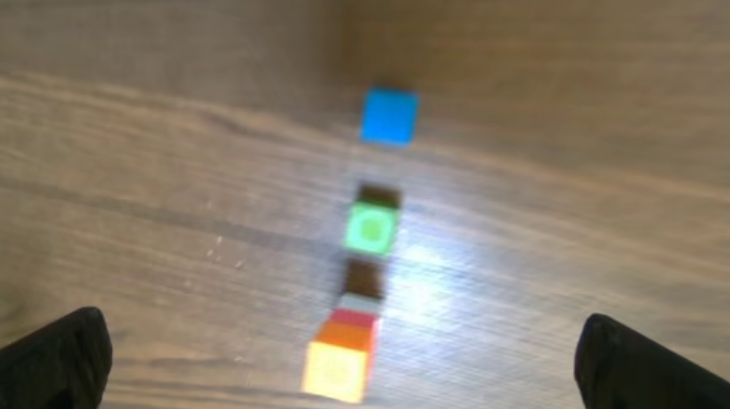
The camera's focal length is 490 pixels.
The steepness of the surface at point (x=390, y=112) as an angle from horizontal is 2°.
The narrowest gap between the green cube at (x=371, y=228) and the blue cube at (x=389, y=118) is 3.2 cm.
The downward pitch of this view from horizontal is 79°.
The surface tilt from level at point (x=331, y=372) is 5°.
